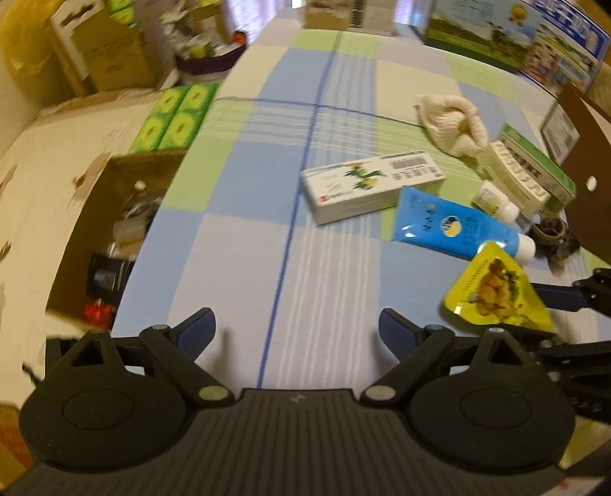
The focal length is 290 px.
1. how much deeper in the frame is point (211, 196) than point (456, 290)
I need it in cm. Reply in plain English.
The gap is 5.6 centimeters.
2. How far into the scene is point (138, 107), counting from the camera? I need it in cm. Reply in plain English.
Around 75.6 centimeters.
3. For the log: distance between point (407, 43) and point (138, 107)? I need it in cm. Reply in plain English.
81.1 centimeters or so.
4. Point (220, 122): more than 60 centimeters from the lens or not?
No
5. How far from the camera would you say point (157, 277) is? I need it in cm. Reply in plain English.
Around 20.2 centimeters.
